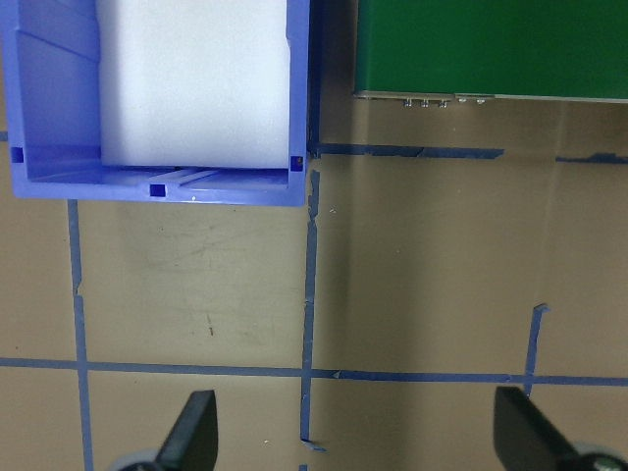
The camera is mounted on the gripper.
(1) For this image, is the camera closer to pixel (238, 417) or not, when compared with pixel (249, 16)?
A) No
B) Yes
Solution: A
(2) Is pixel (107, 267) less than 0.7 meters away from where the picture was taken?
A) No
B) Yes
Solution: B
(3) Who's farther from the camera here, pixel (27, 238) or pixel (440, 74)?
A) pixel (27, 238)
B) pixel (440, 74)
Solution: A
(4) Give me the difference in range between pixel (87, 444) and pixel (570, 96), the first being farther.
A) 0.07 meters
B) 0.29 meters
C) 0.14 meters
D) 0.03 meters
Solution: C
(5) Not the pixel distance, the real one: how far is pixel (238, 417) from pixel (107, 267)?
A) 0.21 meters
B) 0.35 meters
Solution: A
